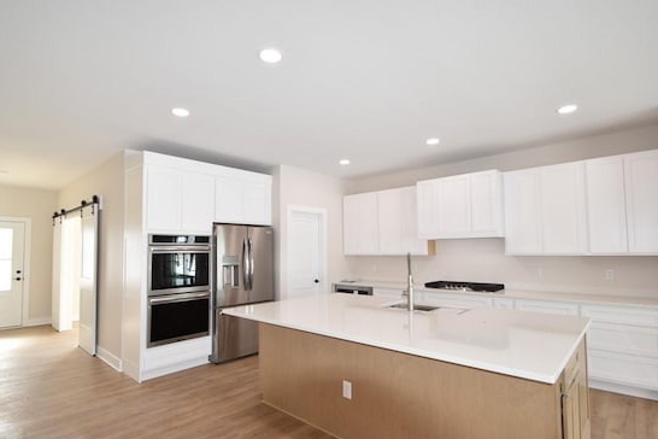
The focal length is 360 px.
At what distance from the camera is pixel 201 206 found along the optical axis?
14.1ft

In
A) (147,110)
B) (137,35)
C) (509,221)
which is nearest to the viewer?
(137,35)

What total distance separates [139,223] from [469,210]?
3869 mm

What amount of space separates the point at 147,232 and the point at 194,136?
1146 mm

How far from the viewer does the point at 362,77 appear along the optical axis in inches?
102

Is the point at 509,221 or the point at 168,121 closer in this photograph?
the point at 168,121

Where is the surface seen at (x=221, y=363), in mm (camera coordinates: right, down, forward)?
(-1303, 1747, 4260)

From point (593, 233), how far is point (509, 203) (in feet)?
2.95

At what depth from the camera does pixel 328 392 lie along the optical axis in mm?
2575

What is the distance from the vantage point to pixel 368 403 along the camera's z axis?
7.62ft

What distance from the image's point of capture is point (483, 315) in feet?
8.56

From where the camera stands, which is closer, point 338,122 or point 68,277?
point 338,122

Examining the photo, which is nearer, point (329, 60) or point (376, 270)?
point (329, 60)

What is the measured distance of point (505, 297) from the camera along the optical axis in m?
3.91

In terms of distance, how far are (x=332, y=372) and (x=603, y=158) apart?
3403 mm

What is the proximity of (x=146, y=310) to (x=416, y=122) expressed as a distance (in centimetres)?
341

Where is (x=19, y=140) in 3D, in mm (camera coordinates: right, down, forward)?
(-3419, -869, 3986)

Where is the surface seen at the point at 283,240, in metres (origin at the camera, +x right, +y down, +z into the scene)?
(-0.64, 0.30, 5.04)

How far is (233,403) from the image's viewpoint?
3136 mm

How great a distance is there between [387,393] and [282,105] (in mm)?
2380

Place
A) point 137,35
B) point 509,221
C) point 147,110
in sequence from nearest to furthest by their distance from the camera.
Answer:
point 137,35 → point 147,110 → point 509,221

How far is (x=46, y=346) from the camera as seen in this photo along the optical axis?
520 cm

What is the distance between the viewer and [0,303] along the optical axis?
6.41m
